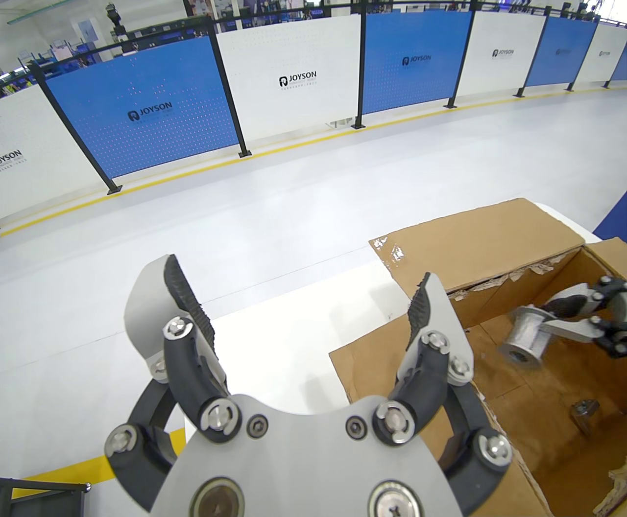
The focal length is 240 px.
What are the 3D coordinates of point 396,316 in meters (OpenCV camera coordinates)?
(0.176, 0.100, 0.448)

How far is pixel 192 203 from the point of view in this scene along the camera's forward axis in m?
2.100

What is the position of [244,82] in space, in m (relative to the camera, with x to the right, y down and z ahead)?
(-0.585, -1.769, 2.211)

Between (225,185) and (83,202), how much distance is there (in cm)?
157.6

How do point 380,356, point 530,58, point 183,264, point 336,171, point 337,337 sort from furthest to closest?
point 530,58 > point 336,171 > point 183,264 > point 337,337 > point 380,356

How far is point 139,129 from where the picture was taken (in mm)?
2181

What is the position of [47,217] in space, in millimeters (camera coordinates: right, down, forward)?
(-2666, -487, 2253)

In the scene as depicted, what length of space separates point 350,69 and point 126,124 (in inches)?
91.98

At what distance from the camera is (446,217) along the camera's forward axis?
364mm

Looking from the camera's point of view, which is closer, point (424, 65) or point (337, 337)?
point (337, 337)

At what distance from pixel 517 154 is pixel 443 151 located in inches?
27.50

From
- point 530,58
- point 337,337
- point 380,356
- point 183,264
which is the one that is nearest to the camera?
point 380,356

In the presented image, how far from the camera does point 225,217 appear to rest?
74.74 inches

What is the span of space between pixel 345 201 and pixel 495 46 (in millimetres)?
3202

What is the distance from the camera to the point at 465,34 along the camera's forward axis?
2.492m

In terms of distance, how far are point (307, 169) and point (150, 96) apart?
1.590m

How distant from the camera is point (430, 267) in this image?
1.009 ft

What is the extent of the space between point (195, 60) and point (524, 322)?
111.50 inches

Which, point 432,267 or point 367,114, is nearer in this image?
point 432,267

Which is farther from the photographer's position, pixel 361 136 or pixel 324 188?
pixel 361 136

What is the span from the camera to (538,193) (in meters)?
1.744

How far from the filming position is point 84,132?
203.8 cm

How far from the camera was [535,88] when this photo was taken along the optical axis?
10.809ft
